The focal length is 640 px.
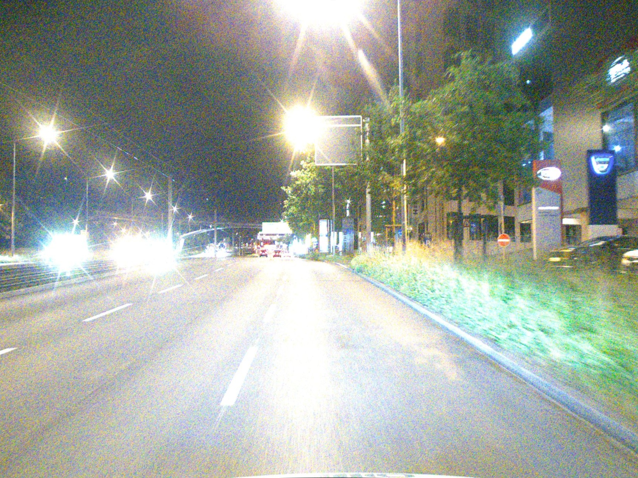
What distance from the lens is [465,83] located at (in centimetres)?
1510

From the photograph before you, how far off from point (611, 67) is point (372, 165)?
69.7 feet

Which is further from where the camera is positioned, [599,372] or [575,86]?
[575,86]

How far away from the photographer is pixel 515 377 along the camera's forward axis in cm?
718

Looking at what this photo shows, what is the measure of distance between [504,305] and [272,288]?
10913 mm

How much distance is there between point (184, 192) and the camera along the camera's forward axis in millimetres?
57338

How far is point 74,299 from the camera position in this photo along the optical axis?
15545 mm

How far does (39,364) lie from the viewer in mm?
7793

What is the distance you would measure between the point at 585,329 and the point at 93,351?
6298mm

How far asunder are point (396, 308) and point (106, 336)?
22.8ft

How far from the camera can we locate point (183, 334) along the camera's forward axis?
33.6ft

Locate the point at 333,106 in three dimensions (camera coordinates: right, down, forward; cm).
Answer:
(73, -641, 3265)

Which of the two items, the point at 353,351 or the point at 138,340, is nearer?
the point at 353,351

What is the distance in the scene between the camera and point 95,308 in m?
13.8

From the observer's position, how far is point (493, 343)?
876 centimetres

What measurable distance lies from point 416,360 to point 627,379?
286 cm

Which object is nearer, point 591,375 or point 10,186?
point 591,375

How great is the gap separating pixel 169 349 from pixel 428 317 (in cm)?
575

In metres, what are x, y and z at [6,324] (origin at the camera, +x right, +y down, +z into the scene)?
(-5.39, 1.40, 11.22)

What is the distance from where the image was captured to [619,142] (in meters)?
27.8

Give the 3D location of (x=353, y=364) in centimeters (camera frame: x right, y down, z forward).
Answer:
(43, 148, 799)

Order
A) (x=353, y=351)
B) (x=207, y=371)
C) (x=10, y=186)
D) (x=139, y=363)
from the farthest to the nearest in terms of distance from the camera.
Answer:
1. (x=10, y=186)
2. (x=353, y=351)
3. (x=139, y=363)
4. (x=207, y=371)

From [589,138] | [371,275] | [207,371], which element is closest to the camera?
[207,371]
